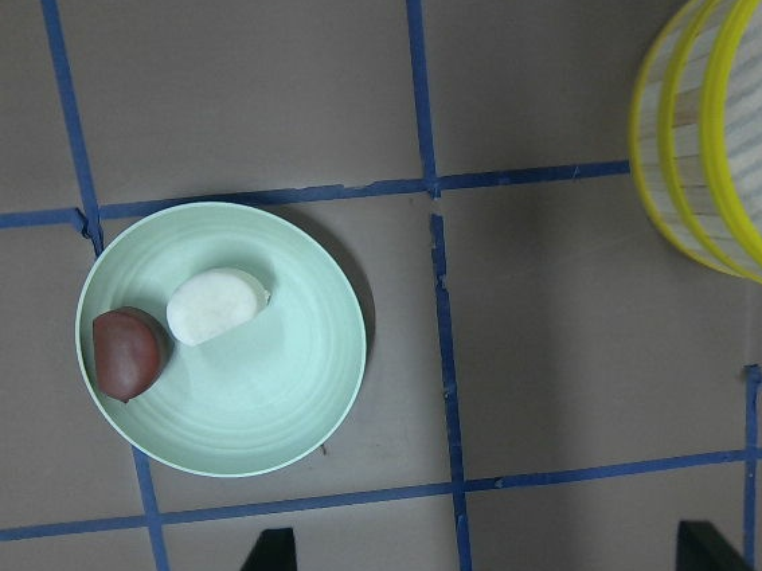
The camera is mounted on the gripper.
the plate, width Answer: Something like 19.8cm.
